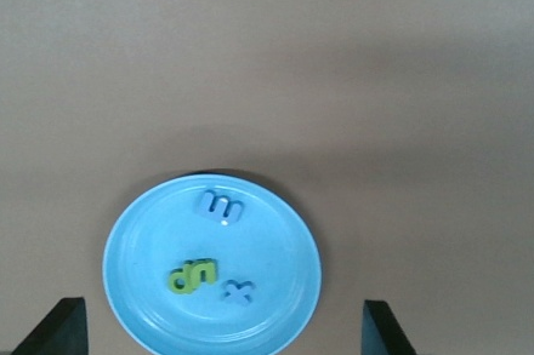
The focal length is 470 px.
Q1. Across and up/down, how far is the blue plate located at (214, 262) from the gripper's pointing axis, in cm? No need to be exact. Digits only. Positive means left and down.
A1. 3, 7

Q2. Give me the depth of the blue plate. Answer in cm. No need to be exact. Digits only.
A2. 45

